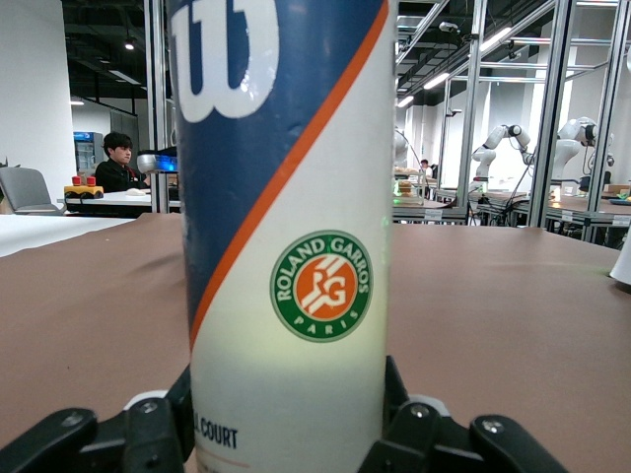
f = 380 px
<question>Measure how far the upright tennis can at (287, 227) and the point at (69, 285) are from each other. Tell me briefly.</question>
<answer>The upright tennis can at (287, 227) and the point at (69, 285) are 50 cm apart.</answer>
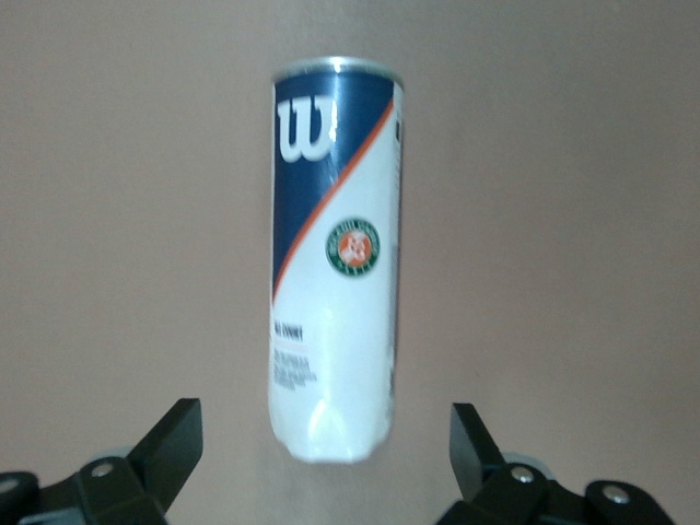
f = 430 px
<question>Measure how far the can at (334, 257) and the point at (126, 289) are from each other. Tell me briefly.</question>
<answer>The can at (334, 257) and the point at (126, 289) are 17 cm apart.</answer>
